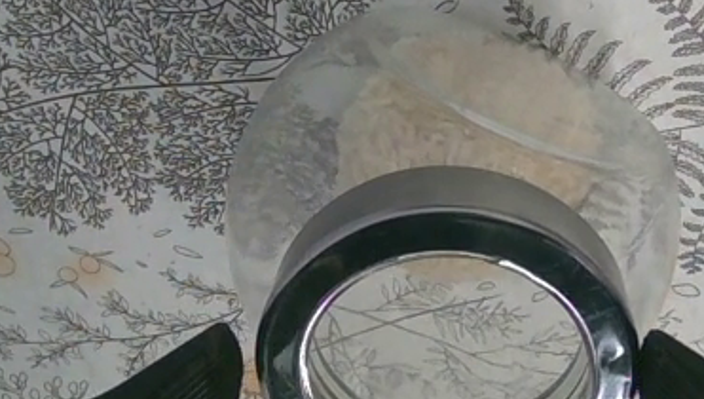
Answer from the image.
[request] Tell me which of the spot at column 166, row 202 and the spot at column 308, row 291 is more distant from the lens.
[reply] the spot at column 166, row 202
[request] Estimate how far the spot at column 369, row 103 lies from the spot at column 460, row 143 in the physical scene. Measure in m.
[reply] about 0.027 meters
[request] Say which is nearer to the lens: the spot at column 166, row 213 or the spot at column 570, row 37.
[reply] the spot at column 570, row 37
[request] What's the range from the camera to the spot at column 369, row 103 in m?
[reply] about 0.221 meters
[request] Which is further into the scene, the spot at column 196, row 348 or the spot at column 460, row 143?
[reply] the spot at column 460, row 143
[request] Tell me how far it is between the spot at column 308, row 291 and the spot at column 196, row 348. Measure in m.
[reply] about 0.021 meters
